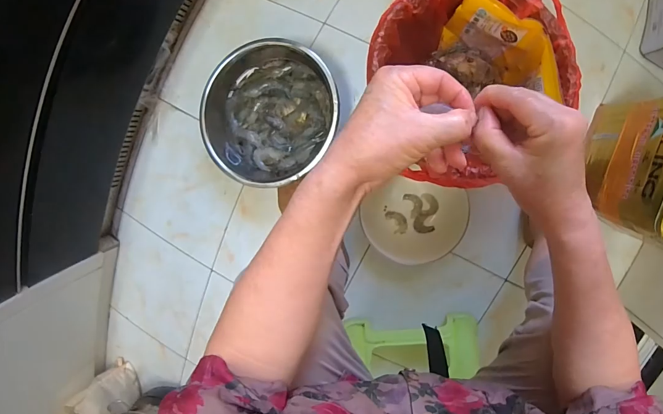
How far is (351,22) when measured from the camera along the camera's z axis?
71.1cm

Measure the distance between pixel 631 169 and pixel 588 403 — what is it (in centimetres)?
39.9

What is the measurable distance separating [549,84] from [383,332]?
58.8 centimetres

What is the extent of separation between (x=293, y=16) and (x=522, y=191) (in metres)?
0.661

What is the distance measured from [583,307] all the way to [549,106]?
0.540ft

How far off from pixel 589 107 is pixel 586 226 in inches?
23.98

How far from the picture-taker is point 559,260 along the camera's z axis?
252 millimetres

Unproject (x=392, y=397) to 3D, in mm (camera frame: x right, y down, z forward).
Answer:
(52, 182, 326)

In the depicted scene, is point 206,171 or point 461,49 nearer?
point 461,49

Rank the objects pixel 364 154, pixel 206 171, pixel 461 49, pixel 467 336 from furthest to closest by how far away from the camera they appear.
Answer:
pixel 206 171 → pixel 467 336 → pixel 461 49 → pixel 364 154

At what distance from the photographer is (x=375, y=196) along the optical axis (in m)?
0.774

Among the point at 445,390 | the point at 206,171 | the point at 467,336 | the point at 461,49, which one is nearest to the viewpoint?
the point at 445,390

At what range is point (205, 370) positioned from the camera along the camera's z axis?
0.944 feet

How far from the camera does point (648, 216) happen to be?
0.387 meters

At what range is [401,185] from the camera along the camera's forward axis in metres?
0.766

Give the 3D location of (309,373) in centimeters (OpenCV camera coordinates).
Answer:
(-2.8, 17.1, 36.8)

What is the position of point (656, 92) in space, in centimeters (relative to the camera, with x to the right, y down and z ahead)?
(74.7, -28.4, 62.1)

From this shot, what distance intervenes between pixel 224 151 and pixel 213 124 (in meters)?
0.063

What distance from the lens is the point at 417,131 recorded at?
248mm

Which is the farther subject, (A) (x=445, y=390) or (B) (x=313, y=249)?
(A) (x=445, y=390)

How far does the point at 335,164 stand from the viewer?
265mm

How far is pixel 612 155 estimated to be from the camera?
53.9cm

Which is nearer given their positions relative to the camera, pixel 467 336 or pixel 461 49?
pixel 461 49
